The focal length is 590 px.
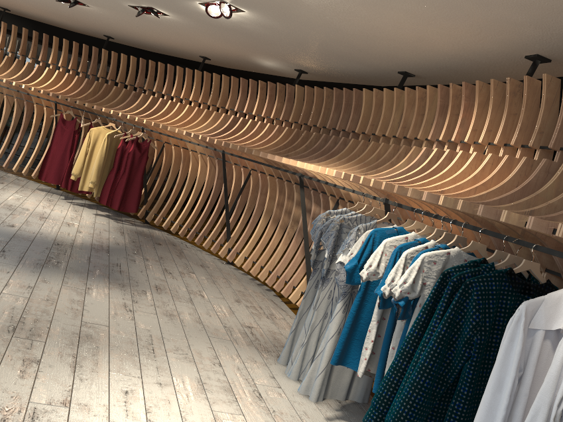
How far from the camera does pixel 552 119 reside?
3834 millimetres

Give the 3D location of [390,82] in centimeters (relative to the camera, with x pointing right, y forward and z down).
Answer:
(129, 693, -152)

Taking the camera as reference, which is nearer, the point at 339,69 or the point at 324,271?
the point at 324,271

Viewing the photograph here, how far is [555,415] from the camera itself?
2.04 meters

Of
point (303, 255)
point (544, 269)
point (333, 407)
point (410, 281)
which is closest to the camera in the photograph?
point (410, 281)

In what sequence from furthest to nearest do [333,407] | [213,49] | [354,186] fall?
1. [213,49]
2. [354,186]
3. [333,407]

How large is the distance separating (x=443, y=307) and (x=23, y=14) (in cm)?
1027

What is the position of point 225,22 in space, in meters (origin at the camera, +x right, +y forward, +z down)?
(-0.61, 6.34, -2.04)

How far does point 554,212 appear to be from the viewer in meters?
3.28

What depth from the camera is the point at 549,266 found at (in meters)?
3.33

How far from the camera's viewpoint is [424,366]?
2.65m

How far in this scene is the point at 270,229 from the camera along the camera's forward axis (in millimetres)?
7452

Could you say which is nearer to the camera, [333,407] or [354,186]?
[333,407]

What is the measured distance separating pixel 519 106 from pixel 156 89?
655cm

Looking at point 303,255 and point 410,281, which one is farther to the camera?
point 303,255

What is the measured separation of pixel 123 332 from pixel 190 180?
16.0 ft

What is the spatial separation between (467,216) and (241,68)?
628 cm

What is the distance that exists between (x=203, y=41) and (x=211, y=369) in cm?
515

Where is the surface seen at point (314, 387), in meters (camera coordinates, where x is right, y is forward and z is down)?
(0.22, 3.97, 1.19)

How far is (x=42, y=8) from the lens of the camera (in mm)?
9150

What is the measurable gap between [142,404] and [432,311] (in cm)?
163

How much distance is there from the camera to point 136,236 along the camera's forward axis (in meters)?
7.94

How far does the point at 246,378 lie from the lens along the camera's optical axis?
4.02 metres
